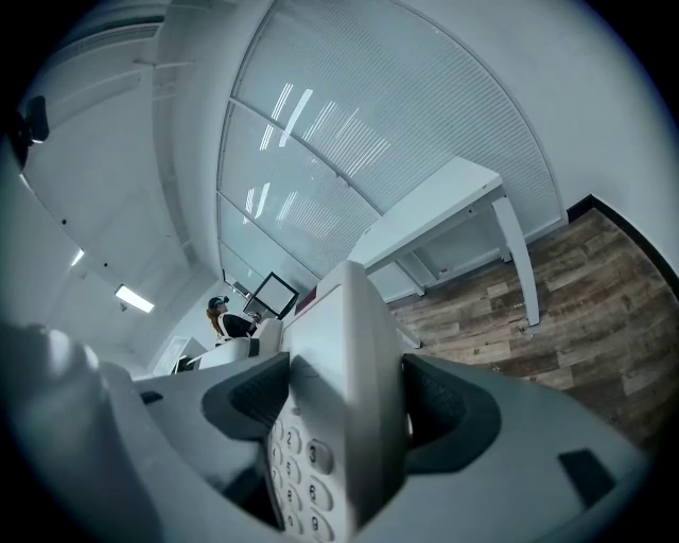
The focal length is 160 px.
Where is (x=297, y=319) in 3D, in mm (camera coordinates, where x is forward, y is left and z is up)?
(104, 29, -32)

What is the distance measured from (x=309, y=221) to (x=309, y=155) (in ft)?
1.886

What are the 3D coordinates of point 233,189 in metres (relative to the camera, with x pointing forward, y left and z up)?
(1.556, 1.254, 0.975)

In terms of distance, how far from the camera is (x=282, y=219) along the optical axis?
155.4 cm

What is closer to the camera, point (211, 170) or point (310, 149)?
point (310, 149)

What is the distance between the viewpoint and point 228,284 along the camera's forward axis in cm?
446.0

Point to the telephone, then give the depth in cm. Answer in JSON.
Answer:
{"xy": [342, 319], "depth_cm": 7.0}

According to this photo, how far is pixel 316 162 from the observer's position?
3.347 ft

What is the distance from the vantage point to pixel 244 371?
5.6 centimetres

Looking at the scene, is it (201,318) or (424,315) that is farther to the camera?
(201,318)

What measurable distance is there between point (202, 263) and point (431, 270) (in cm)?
617.3

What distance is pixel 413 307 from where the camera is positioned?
1.329 metres

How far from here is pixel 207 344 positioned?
3.832m

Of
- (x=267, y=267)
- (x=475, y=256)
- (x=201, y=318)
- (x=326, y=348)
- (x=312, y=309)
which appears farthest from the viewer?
(x=201, y=318)

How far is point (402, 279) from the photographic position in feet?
4.601

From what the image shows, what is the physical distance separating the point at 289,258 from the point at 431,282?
63.73 inches

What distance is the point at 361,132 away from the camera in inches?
30.92

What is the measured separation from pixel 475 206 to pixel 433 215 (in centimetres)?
12.7
